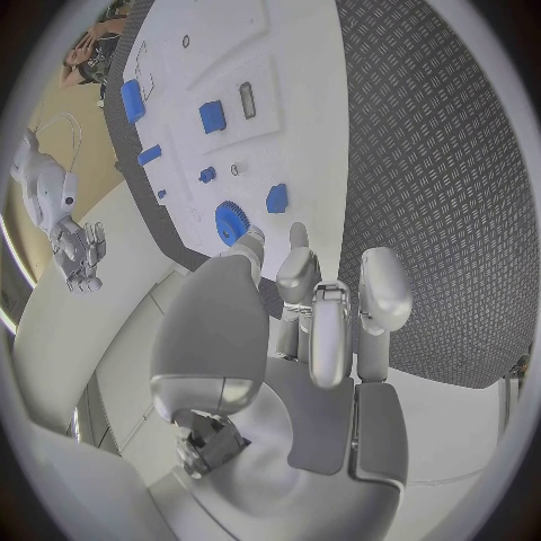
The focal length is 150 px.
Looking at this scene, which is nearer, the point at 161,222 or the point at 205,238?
the point at 205,238

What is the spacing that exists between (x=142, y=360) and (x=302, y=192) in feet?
4.32

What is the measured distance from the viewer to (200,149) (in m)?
0.15

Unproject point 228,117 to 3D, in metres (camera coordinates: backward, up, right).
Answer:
(-0.111, 0.115, -0.042)

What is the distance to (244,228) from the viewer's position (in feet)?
0.60

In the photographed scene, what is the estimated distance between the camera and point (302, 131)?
9.7 cm

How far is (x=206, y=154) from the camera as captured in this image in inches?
6.06

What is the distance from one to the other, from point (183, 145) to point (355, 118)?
20.5 cm

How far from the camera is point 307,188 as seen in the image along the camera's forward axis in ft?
0.41

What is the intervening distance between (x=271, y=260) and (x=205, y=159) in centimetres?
13.7

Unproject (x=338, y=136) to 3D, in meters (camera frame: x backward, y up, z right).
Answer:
(-0.088, 0.078, 0.047)

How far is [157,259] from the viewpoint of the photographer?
4.088 ft

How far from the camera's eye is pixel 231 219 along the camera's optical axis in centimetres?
18.5

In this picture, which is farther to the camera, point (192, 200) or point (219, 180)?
point (192, 200)

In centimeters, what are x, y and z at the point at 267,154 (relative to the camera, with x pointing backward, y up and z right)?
(-12.1, 8.4, -0.5)

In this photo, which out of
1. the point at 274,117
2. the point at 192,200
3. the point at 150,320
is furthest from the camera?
the point at 150,320

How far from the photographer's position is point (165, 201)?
261mm

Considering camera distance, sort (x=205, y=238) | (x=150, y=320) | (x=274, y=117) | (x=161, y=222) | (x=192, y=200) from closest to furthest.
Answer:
(x=274, y=117), (x=192, y=200), (x=205, y=238), (x=161, y=222), (x=150, y=320)

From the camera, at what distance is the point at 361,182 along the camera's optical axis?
10.3 centimetres

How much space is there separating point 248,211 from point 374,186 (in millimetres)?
135

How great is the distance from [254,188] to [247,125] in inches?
2.11

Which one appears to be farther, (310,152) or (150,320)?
(150,320)

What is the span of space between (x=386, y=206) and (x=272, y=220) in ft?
0.38
